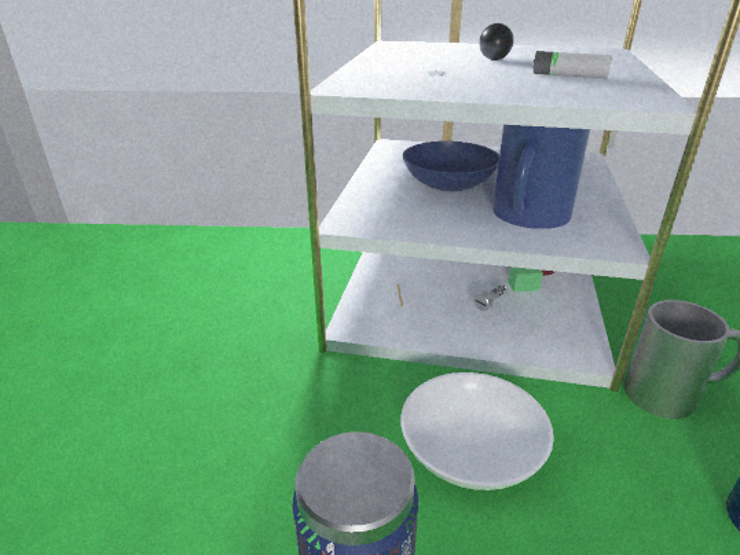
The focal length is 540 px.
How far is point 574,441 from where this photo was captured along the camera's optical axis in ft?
1.623

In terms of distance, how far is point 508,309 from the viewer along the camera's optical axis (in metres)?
0.651

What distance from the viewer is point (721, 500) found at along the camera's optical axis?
44.0 cm

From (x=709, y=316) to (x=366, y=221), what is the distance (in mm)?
345

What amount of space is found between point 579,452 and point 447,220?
0.256 m

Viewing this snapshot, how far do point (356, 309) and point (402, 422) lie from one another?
207 mm

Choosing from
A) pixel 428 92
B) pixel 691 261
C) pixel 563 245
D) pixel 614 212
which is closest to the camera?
pixel 428 92

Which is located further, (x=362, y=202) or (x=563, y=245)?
(x=362, y=202)

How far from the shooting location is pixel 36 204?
2190 mm

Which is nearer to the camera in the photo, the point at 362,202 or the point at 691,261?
the point at 362,202

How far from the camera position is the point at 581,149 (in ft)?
1.667

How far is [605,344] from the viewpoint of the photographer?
593 mm

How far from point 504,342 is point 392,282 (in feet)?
0.576

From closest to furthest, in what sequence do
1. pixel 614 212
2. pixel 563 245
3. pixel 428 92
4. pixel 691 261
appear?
pixel 428 92
pixel 563 245
pixel 614 212
pixel 691 261

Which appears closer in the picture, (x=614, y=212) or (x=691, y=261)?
(x=614, y=212)

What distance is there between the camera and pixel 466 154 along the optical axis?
0.670m

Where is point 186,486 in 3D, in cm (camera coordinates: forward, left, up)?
(45.6, 15.6, -17.9)

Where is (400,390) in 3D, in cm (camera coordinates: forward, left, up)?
(55.4, -3.2, -11.8)

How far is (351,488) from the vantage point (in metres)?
0.277

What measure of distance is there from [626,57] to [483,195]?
0.755 feet

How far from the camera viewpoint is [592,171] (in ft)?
2.231

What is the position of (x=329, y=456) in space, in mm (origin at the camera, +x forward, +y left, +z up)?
(294, 22, -99)

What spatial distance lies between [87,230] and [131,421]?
47.3 centimetres
